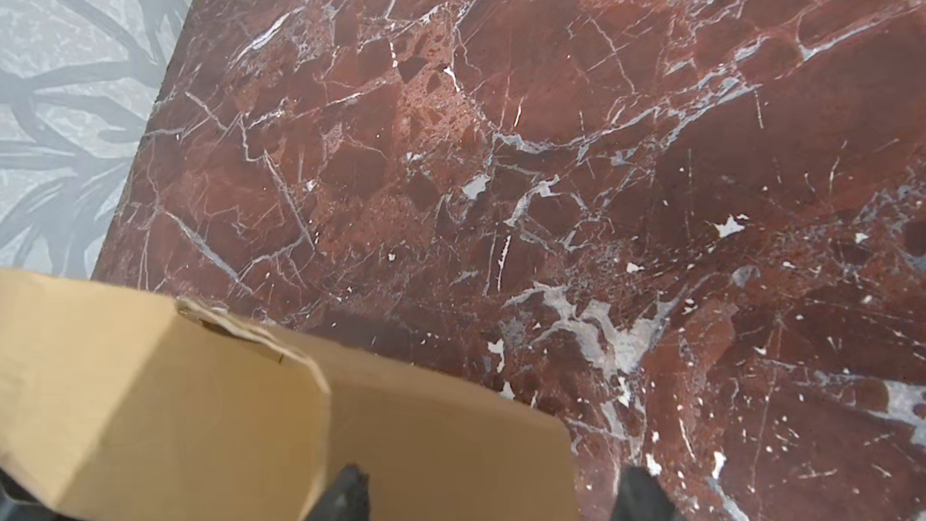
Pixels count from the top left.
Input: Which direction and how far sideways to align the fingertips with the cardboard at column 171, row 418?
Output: It's 80mm to the left.
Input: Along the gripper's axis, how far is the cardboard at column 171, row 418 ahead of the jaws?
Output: The cardboard at column 171, row 418 is 29mm ahead.
